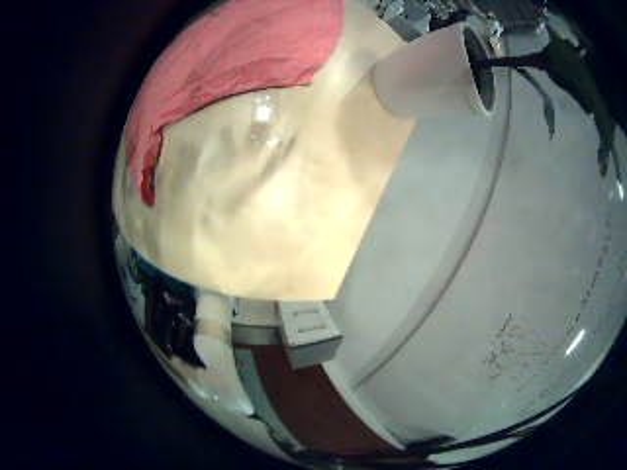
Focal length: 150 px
Input: Tell me how far into the scene pixel (445, 87) sits, measured from the camera. Round it.
Output: 7 inches
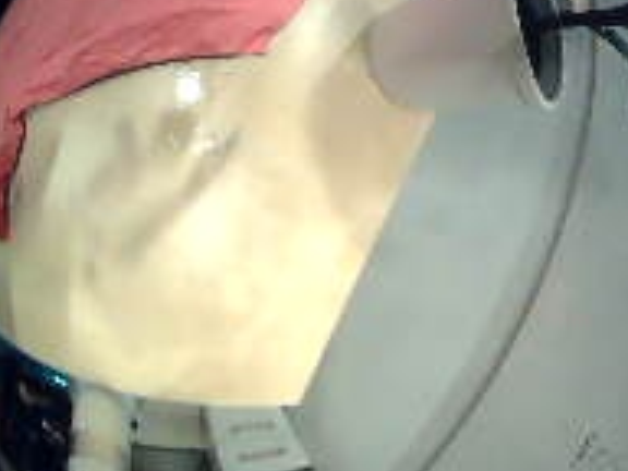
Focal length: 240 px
Input: Tell me how far into the scene pixel (407, 161) sits, measured from the camera. Round it.
Output: 14 inches
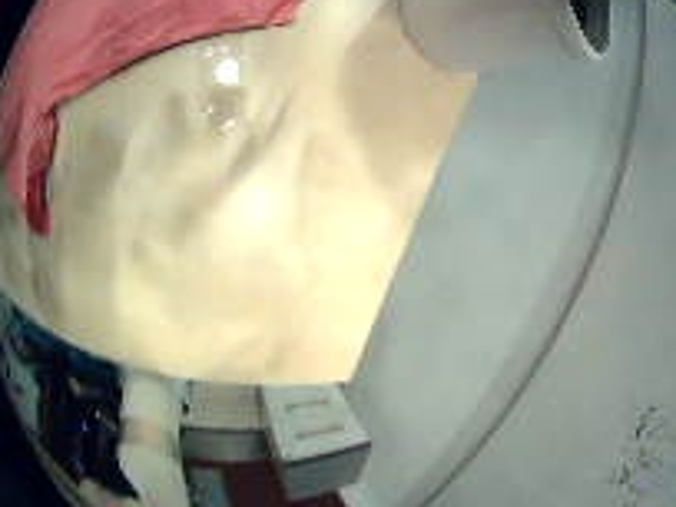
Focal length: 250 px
Input: Tell me how far into the scene pixel (323, 326) sits, measured from the camera. Round it.
Output: 15 inches
